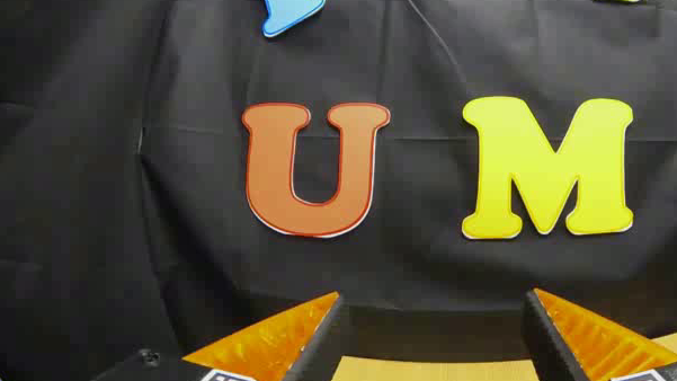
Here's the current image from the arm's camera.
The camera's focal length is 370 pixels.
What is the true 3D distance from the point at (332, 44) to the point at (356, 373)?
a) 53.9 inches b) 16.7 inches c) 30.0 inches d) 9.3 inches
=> c
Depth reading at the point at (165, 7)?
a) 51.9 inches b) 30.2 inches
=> b
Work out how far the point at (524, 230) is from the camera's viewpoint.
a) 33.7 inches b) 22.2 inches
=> b
